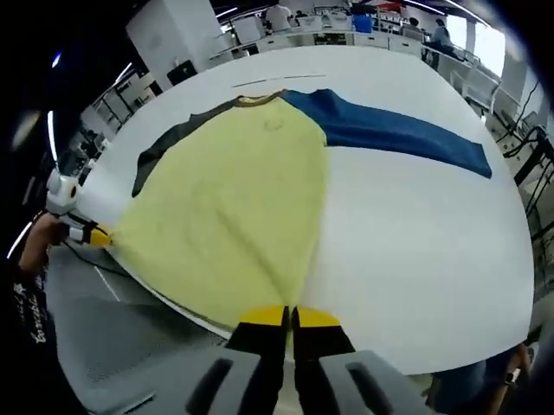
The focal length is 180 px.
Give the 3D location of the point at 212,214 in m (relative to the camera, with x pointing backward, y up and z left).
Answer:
(-0.212, 0.008, 0.092)

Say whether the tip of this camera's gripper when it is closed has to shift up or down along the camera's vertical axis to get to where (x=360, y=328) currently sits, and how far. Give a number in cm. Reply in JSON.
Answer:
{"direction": "down", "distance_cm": 3.7}

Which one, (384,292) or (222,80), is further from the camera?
(222,80)

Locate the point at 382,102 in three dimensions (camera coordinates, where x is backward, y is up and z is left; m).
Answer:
(-0.262, 0.230, -0.185)

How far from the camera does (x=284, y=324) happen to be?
8.5cm

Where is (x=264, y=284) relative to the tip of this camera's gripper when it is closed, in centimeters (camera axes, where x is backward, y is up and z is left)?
(-2.6, -0.1, 3.1)

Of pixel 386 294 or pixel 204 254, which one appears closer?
pixel 386 294

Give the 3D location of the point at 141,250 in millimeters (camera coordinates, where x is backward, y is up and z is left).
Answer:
(-207, -44, 219)

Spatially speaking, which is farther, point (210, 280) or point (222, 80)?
point (222, 80)

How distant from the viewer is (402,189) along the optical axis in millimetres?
176

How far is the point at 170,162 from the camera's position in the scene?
0.996ft

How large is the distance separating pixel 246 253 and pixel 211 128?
0.29 meters

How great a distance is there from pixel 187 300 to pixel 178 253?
2.34 inches

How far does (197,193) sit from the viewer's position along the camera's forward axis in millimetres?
237

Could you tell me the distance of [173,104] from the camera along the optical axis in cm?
57.4

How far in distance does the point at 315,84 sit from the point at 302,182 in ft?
1.02

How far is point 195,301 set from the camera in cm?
15.6

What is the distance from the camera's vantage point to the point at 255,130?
10.82 inches

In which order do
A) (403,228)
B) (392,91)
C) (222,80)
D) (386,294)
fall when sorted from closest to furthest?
1. (386,294)
2. (403,228)
3. (392,91)
4. (222,80)

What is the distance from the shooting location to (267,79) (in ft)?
1.35

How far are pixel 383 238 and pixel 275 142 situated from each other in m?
0.19

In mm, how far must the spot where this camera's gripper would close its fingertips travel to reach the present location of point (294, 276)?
30

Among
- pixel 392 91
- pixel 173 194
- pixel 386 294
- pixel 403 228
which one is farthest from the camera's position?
pixel 392 91

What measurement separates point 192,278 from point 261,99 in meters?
0.36

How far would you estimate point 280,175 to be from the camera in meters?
0.22

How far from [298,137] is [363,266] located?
0.19m

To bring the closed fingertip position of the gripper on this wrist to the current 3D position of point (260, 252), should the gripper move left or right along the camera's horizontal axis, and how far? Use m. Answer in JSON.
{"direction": "left", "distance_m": 0.036}
